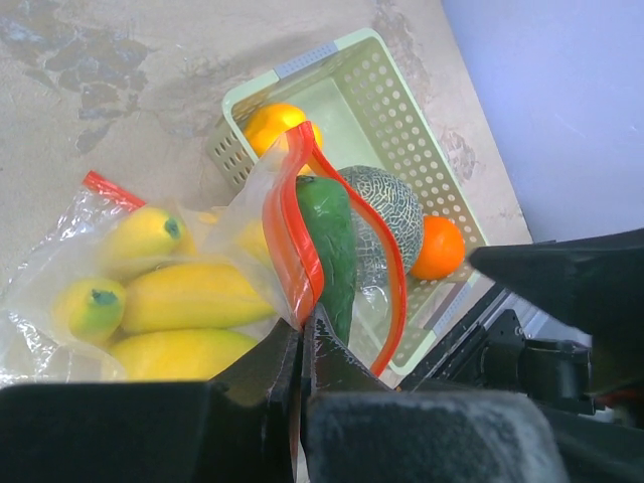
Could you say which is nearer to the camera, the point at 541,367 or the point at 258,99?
the point at 258,99

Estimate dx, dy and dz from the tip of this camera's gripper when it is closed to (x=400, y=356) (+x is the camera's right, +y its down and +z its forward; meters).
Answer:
(0.079, 0.083, 0.230)

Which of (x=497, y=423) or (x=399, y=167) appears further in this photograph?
(x=399, y=167)

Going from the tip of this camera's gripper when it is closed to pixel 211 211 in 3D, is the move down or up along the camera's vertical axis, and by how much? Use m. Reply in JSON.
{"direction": "up", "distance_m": 0.055}

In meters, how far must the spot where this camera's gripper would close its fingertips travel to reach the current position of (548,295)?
0.139

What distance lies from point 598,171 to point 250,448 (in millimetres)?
727

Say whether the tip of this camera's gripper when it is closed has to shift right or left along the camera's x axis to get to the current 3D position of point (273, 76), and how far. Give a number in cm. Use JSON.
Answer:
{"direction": "left", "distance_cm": 3.7}

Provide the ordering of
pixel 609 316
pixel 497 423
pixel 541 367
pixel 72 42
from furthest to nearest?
pixel 541 367
pixel 72 42
pixel 609 316
pixel 497 423

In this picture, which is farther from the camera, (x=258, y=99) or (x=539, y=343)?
(x=539, y=343)

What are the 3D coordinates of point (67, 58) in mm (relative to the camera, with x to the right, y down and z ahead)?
(-212, -152, 316)

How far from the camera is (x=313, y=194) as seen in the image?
0.150m

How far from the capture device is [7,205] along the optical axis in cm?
28.3

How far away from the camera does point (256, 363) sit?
0.087 metres

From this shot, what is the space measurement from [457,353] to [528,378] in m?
0.094

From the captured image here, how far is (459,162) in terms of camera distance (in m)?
0.596

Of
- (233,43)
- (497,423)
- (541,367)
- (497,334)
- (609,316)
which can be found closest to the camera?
(497,423)

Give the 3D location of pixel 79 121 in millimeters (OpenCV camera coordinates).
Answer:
(-201, -101, 315)

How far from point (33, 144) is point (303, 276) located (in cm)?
29.2

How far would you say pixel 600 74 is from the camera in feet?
1.821

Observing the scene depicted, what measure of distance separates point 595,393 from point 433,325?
0.217m

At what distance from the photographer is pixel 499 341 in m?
0.567

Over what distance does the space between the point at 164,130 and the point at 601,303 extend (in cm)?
35.2

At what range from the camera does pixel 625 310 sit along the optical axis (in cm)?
19.2

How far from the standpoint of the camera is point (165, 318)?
0.715 ft

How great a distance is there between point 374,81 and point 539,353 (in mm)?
372

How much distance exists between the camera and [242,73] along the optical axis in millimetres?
404

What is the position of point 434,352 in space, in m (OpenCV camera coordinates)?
(0.141, 0.142, 0.516)
